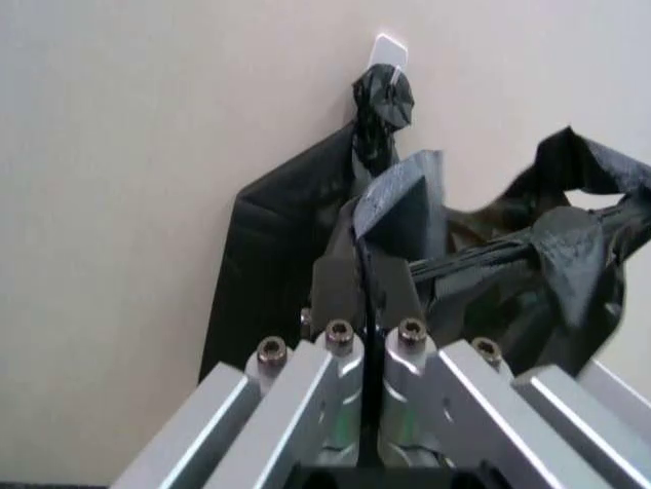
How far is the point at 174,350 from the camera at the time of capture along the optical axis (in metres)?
0.47

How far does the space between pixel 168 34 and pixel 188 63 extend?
2.9cm

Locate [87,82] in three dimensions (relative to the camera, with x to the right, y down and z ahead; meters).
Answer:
(-0.265, -0.135, 0.365)

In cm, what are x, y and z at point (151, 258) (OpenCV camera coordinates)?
(-22.7, 1.4, 43.1)

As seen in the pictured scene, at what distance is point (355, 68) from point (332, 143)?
0.272 ft

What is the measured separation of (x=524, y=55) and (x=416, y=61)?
0.18 m

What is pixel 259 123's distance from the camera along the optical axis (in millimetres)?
427

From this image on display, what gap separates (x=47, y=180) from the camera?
14.87 inches

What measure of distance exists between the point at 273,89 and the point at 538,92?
1.397 ft

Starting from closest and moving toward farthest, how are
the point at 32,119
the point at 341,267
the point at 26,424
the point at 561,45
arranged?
the point at 341,267 < the point at 32,119 < the point at 26,424 < the point at 561,45

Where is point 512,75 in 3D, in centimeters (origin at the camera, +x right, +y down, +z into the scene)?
(29.1, -19.6, 51.1)

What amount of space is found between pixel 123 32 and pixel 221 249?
0.714 ft

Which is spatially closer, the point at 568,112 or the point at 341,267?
the point at 341,267

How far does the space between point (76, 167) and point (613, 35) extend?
803 mm

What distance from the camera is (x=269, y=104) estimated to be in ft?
1.39

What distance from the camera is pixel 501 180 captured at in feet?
1.81

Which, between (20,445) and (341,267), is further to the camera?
(20,445)

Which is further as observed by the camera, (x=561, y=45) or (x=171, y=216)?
(x=561, y=45)

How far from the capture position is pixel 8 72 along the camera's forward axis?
345 millimetres

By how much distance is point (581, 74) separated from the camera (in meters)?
0.55

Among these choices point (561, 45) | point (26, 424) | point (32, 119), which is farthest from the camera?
point (561, 45)

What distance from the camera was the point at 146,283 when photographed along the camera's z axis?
1.432 feet

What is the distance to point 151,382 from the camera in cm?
47.3
